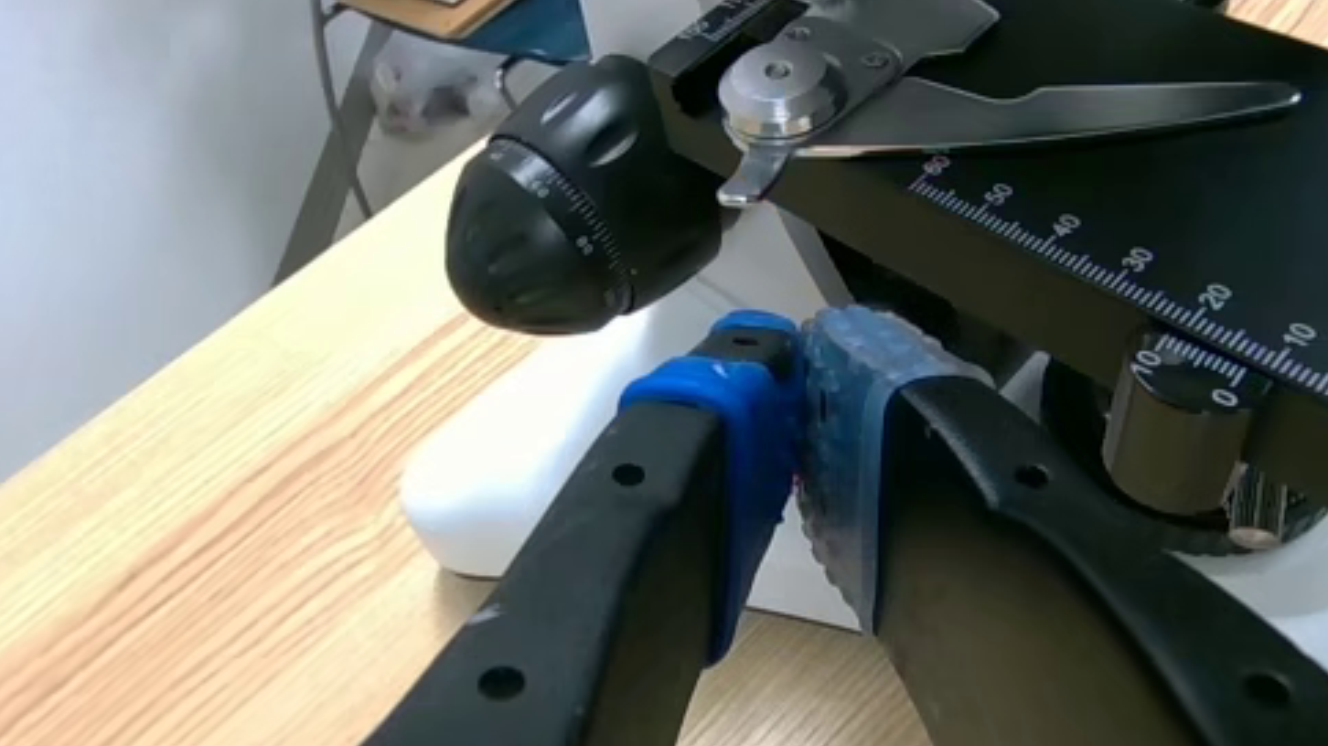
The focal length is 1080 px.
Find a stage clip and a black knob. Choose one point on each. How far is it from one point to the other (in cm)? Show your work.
Stage clip: pixel (1000, 102), depth ≈ 14.6 cm
Black knob: pixel (583, 198), depth ≈ 21.9 cm
Offset across the image ≈ 6.5 cm
Depth offset = 21.9 - 14.6 = 7.3 cm
Straight-line distance = sqrt(offset across the image^2 + depth offset^2) = sqrt(6.5^2 + 7.3^2) = 9.8 cm
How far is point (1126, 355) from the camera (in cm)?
12.4
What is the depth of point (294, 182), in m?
1.47
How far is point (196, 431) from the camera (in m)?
0.40
